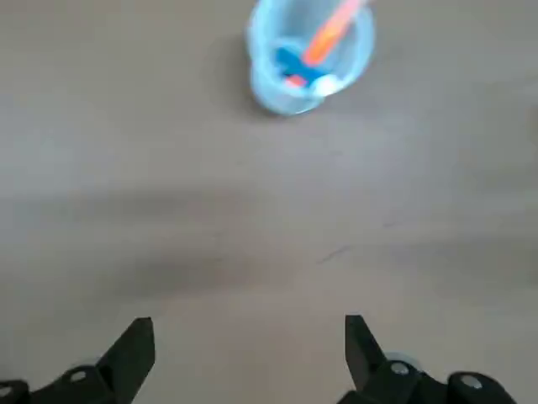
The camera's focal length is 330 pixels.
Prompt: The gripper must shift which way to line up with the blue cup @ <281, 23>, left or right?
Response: right

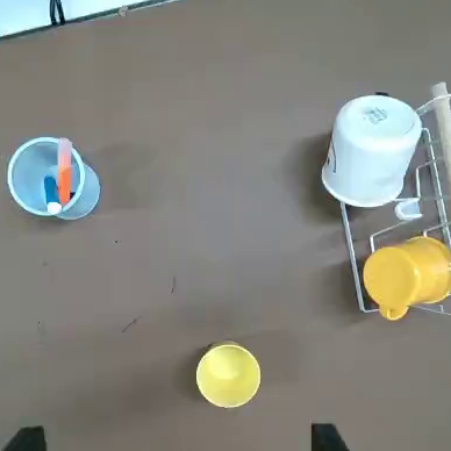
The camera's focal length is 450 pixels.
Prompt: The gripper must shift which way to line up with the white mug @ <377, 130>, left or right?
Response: right

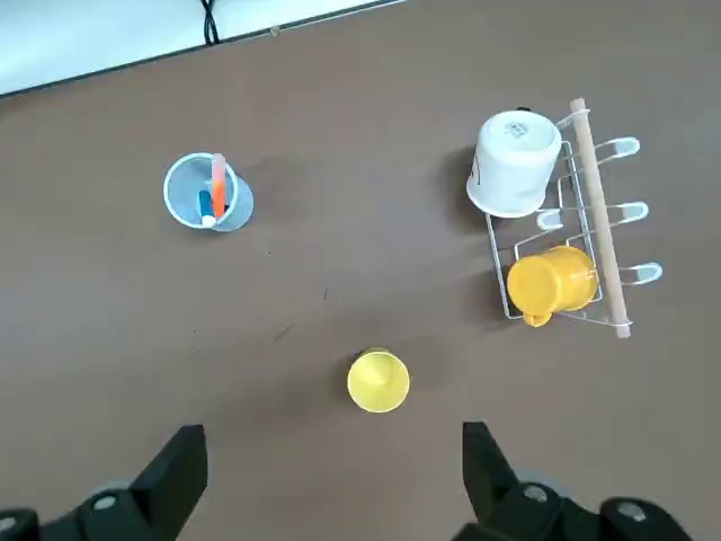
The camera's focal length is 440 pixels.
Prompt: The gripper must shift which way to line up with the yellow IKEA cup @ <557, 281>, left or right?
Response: right

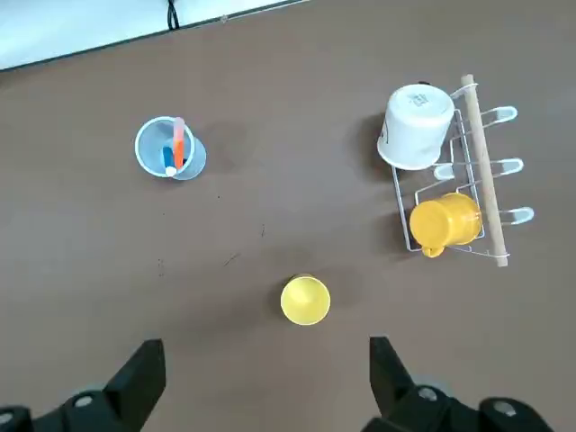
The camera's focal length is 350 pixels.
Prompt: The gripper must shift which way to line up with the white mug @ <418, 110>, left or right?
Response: right

